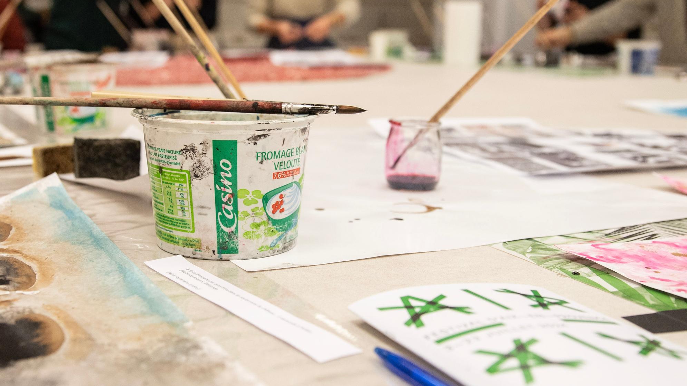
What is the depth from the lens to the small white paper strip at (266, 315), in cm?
52.0
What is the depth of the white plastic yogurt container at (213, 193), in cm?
62.3
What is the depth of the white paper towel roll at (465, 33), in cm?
262.7
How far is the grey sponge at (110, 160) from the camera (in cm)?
88.4
